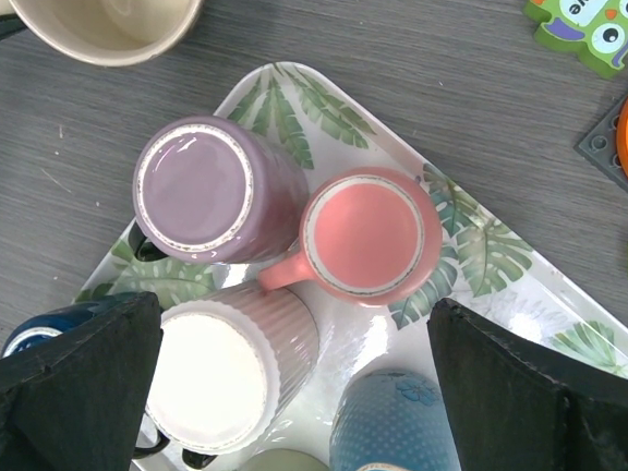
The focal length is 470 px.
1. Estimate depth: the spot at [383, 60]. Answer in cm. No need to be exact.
33
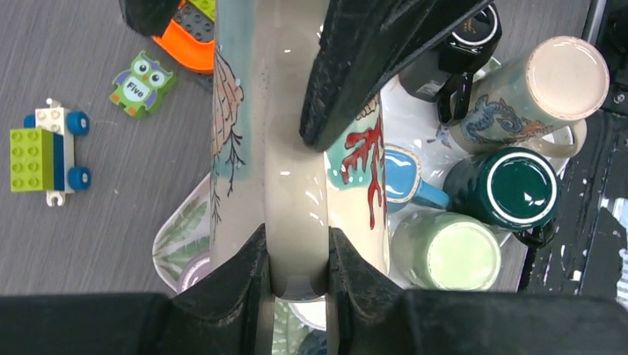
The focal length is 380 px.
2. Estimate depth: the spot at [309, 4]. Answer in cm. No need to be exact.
15
